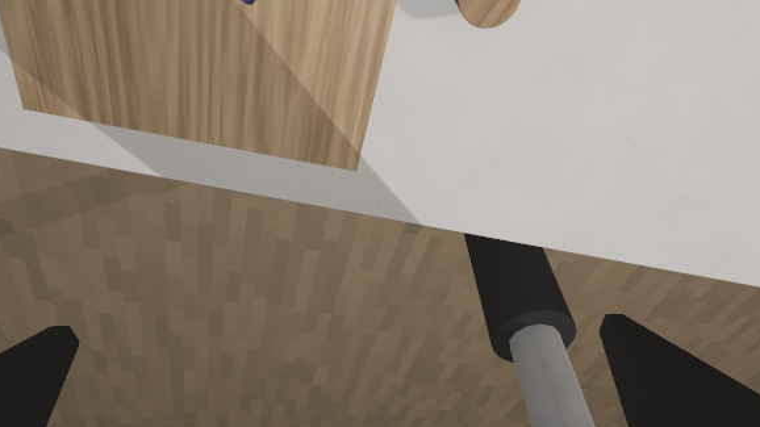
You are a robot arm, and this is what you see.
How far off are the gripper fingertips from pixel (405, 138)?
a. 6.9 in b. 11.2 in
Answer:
b
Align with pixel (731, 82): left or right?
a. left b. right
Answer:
b
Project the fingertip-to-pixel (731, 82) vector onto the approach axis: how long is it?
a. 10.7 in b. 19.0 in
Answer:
a
